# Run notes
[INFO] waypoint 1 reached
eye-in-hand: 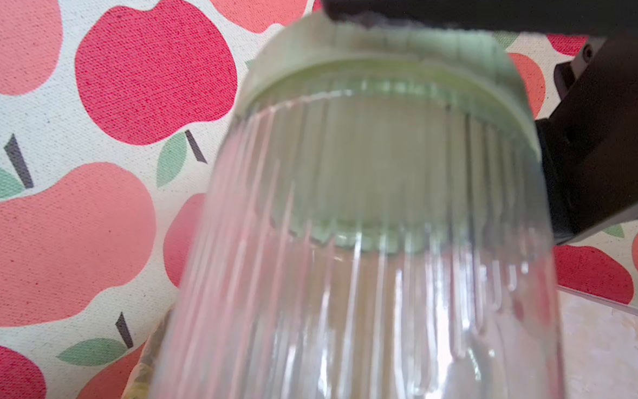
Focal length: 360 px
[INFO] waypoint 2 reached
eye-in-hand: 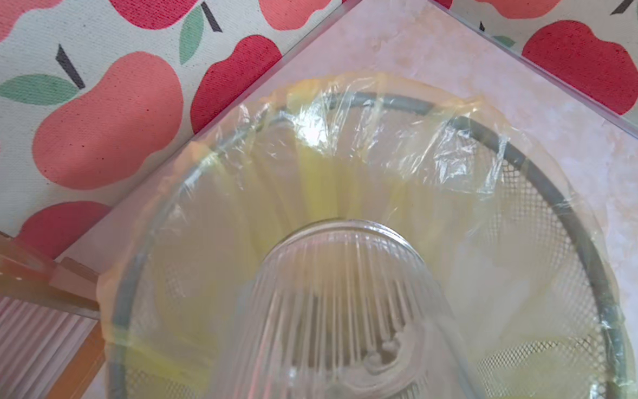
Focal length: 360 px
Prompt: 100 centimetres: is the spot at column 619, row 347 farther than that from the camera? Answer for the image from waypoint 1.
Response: no

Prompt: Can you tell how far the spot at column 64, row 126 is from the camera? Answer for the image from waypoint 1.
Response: 38 centimetres

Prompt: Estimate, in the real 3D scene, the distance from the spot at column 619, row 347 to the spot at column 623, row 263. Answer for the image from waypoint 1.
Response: 15 centimetres

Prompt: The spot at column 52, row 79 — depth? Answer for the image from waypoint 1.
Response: 38 centimetres

